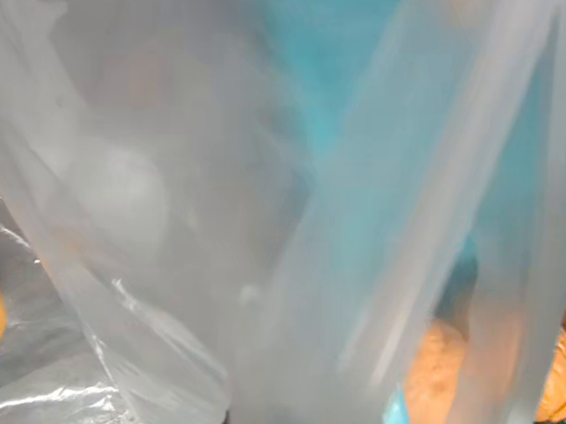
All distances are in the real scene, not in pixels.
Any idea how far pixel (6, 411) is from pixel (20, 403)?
0.7 centimetres

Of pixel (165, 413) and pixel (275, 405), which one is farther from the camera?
Pixel (165, 413)

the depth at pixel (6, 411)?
27.9 centimetres

